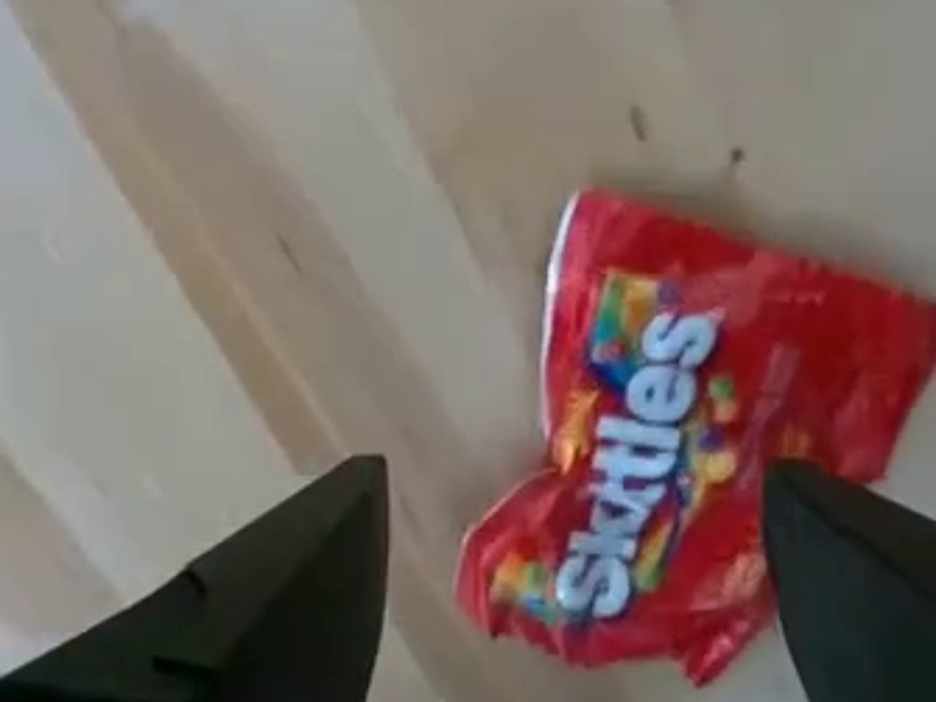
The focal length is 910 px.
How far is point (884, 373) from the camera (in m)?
0.155
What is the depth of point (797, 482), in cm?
9.9
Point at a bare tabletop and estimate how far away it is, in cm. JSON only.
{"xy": [15, 191], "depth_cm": 14.6}
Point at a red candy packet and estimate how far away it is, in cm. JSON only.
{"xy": [697, 448], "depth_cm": 15.0}
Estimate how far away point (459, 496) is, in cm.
16.8
